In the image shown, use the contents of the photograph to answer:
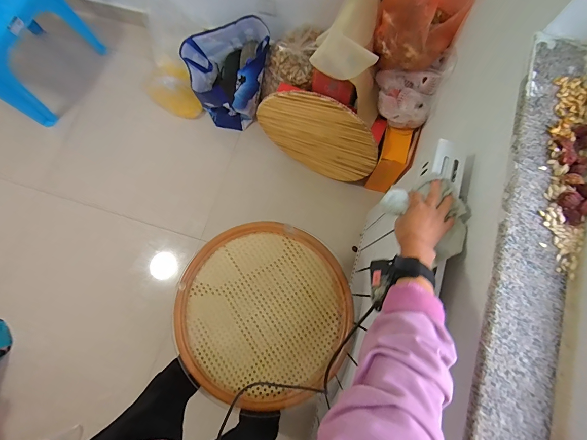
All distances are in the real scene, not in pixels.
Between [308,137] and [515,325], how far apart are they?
91.9cm

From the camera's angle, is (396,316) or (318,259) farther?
(318,259)

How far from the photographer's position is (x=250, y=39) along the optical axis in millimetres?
1376

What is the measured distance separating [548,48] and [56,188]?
1.92 meters

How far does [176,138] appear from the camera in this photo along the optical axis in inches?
61.16

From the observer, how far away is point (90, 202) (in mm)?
1594

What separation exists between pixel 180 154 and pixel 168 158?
6.8 cm

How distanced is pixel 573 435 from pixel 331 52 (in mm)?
990

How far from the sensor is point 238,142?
1.46 meters

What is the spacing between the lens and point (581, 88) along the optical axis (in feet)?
1.62

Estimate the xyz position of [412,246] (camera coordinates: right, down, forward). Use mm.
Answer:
(176, 39, 461)

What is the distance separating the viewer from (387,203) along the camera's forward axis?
58.0 cm

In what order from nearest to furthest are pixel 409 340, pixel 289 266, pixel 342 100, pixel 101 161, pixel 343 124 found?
pixel 409 340, pixel 289 266, pixel 343 124, pixel 342 100, pixel 101 161

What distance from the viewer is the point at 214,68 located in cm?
144.2

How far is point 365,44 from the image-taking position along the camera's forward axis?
1.05 m

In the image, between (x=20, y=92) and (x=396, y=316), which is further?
(x=20, y=92)

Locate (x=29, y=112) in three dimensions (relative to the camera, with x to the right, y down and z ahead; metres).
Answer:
(-1.187, -0.484, 1.403)

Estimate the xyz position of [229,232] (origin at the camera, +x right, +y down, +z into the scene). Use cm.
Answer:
(-17.7, 3.4, 86.1)

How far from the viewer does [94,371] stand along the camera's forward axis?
1.52 meters

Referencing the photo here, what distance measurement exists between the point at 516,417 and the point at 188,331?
69.0cm

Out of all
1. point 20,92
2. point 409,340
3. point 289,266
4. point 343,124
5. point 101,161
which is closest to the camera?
point 409,340

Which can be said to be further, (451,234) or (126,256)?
(126,256)

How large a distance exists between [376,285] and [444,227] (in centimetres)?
17.9
